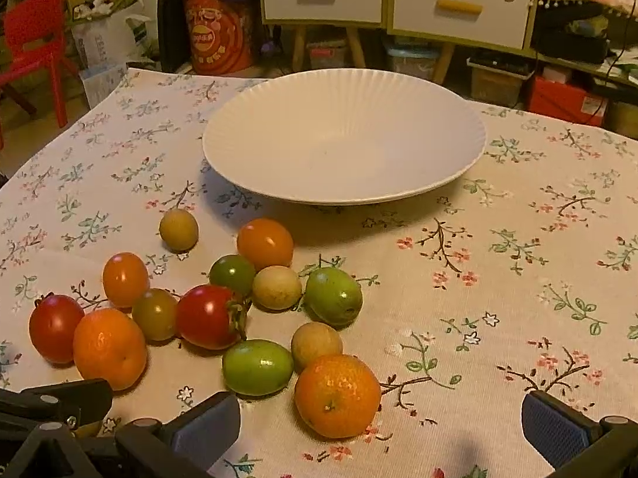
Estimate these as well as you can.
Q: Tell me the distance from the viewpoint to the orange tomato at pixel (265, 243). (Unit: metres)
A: ~0.244 metres
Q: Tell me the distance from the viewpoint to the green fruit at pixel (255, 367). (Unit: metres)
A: ~0.195 metres
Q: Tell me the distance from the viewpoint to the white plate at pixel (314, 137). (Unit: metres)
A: ~0.348 metres
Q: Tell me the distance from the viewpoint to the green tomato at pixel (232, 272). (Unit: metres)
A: ~0.234 metres
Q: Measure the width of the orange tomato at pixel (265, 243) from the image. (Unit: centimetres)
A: ~3.4 centimetres
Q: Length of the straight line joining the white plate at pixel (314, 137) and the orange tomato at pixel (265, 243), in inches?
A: ~5.8 inches
